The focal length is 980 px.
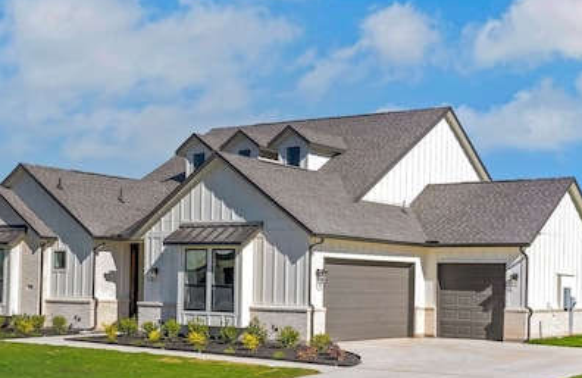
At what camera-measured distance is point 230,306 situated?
1104 inches

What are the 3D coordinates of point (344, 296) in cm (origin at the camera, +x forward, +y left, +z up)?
(2901, -159, -318)

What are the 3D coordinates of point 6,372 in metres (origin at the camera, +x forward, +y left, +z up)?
(20.14, 5.86, -3.78)

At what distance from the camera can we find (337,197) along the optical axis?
3165cm

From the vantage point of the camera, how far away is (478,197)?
34666 millimetres

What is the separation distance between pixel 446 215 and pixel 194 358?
12621 millimetres

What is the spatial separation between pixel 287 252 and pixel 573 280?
12.1 m

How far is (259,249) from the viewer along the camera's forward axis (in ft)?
92.2

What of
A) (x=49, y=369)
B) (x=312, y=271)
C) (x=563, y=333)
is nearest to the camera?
(x=49, y=369)

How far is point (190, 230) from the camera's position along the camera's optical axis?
96.6ft

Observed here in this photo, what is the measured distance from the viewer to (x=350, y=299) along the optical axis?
96.1ft

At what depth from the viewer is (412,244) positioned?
1245 inches

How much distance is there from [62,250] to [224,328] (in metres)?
9.07

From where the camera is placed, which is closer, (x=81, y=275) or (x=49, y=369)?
(x=49, y=369)

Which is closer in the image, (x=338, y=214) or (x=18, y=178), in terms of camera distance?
(x=338, y=214)

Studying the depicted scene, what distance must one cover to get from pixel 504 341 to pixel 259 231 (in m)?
8.80

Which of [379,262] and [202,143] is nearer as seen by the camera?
[379,262]

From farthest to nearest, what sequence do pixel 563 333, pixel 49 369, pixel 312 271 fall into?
pixel 563 333 → pixel 312 271 → pixel 49 369

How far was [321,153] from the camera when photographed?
118 feet

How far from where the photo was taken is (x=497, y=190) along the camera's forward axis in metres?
34.9

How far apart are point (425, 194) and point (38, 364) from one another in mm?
17951

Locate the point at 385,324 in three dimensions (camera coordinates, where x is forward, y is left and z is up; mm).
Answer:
(31123, -3009, -4291)

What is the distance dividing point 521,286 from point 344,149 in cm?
891
